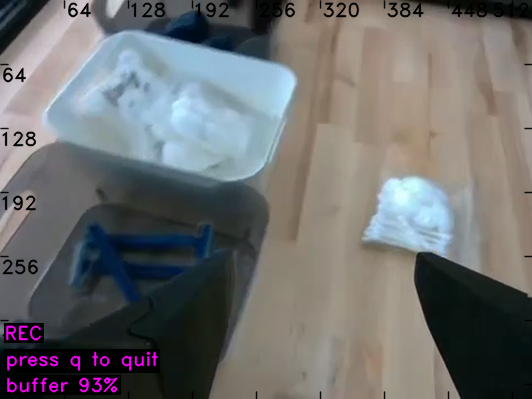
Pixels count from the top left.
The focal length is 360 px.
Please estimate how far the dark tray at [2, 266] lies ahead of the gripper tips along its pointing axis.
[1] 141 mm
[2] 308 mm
[1] 141 mm
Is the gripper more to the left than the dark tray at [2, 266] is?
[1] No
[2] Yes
[1] No
